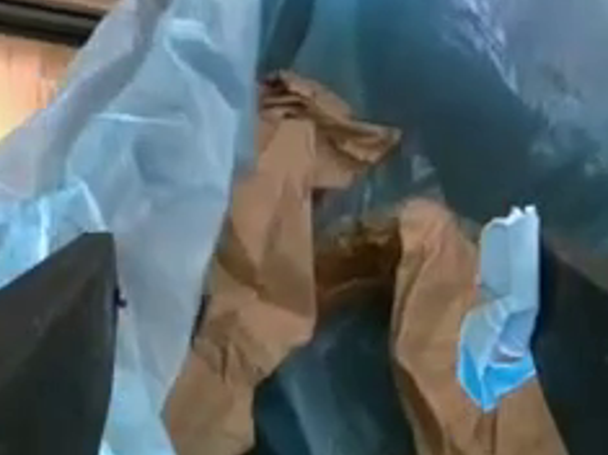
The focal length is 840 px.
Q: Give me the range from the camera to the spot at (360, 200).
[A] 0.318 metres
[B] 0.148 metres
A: [A]
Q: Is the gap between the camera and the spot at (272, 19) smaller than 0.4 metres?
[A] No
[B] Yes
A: [B]
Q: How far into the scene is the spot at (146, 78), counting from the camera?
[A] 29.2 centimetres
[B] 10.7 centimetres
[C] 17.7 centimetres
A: [C]
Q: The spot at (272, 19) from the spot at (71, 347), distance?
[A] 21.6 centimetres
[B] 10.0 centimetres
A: [A]
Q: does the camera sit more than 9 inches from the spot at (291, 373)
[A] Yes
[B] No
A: [A]
